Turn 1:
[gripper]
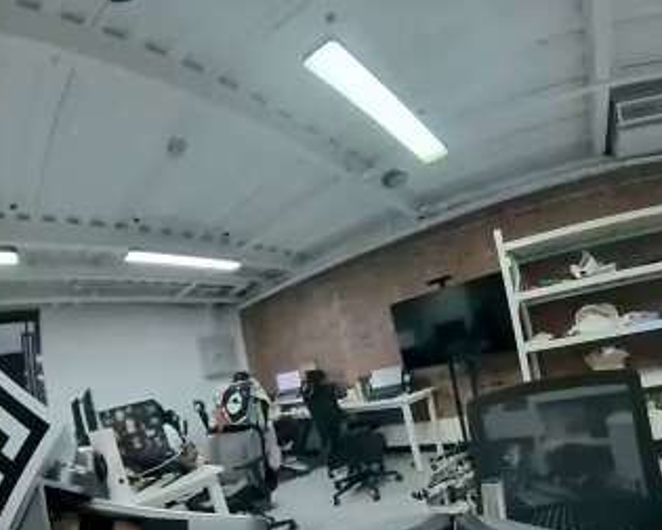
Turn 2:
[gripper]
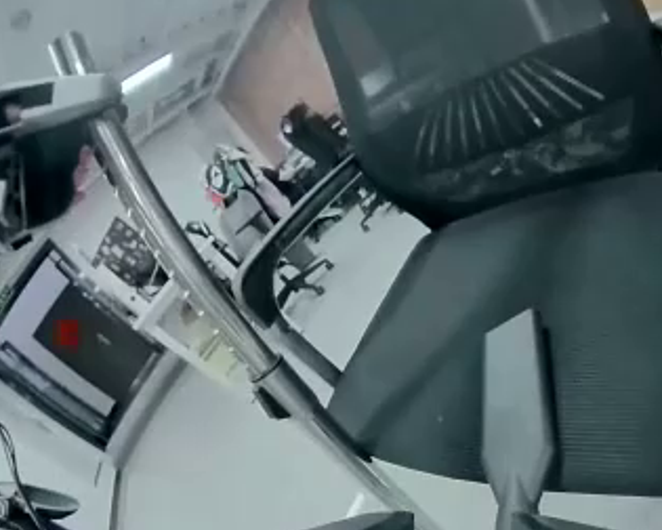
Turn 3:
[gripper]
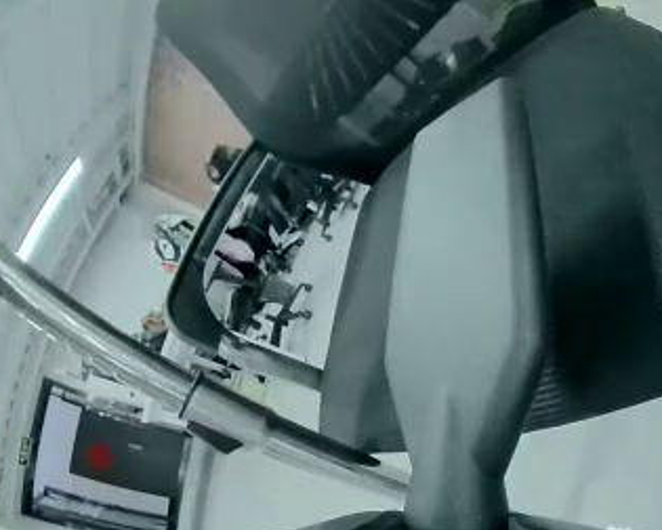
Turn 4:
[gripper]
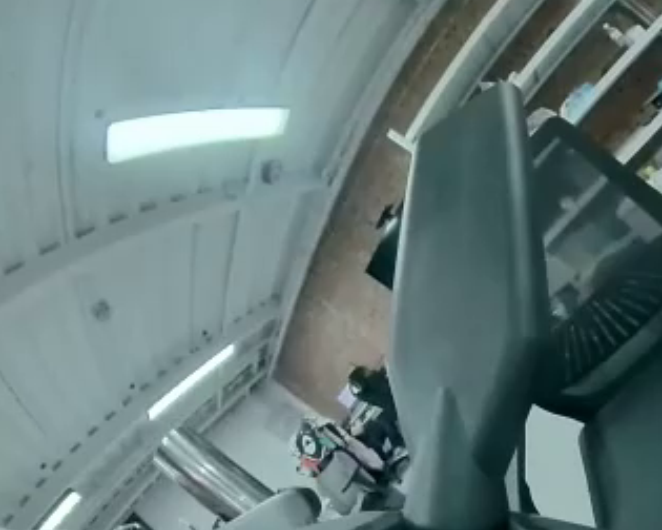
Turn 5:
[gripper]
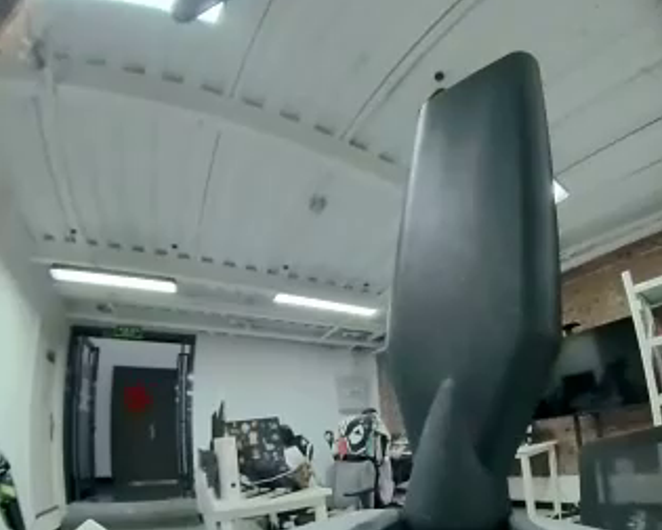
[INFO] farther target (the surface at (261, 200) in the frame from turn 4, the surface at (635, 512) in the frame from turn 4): The surface at (261, 200) in the frame from turn 4
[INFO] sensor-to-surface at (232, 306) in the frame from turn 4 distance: 4.35 m
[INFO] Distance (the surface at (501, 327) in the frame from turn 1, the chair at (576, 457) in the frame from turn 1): 2.20 m
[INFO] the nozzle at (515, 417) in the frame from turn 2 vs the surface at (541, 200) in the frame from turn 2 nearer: The nozzle at (515, 417) in the frame from turn 2
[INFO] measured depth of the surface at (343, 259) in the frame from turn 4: 4.12 m
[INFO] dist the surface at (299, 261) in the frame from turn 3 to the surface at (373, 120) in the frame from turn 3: 3.33 m
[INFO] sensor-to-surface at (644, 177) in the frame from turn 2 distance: 0.31 m
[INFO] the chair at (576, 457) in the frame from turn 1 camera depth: 0.51 m
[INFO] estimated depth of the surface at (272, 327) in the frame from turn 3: 2.65 m
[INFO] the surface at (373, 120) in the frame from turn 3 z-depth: 0.48 m
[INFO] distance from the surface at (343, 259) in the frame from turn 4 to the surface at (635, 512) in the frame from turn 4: 3.92 m
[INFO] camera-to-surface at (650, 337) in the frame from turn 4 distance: 0.40 m
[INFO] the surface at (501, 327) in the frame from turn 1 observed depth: 2.51 m
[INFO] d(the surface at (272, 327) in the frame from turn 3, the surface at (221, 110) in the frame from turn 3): 2.69 m
